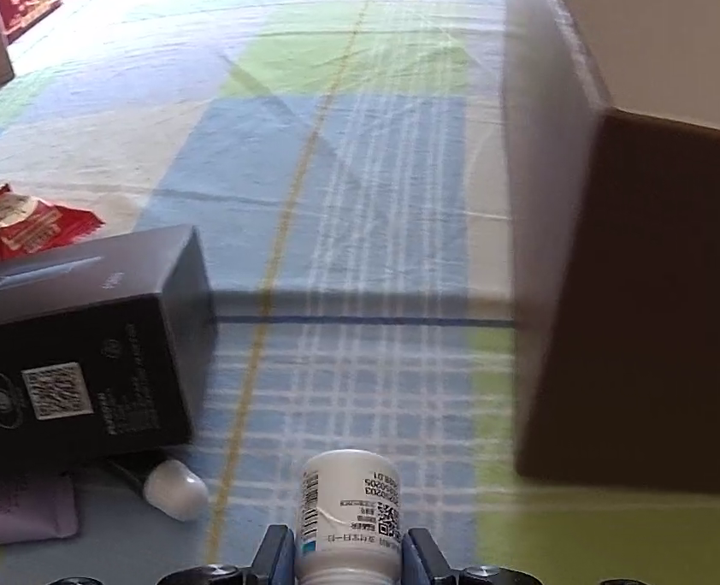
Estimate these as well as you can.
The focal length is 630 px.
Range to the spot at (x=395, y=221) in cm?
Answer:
27.5
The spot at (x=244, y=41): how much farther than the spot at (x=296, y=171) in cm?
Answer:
13.2
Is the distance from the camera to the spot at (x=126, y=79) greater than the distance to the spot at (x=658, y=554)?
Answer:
yes
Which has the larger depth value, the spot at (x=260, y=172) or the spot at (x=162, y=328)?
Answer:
spot at (x=260, y=172)
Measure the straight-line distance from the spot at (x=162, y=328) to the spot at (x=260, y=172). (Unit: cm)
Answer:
16.6
